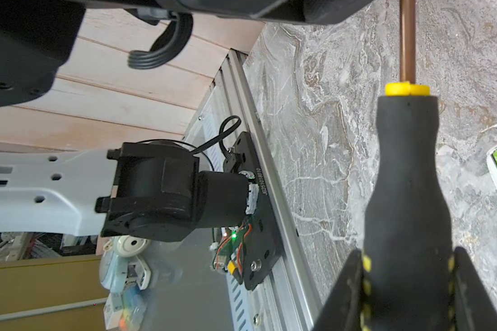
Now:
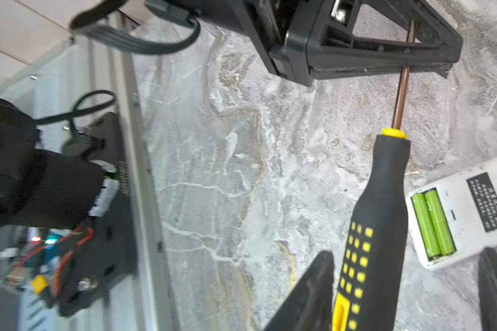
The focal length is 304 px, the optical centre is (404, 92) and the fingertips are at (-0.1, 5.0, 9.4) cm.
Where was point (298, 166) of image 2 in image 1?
[379, 145]
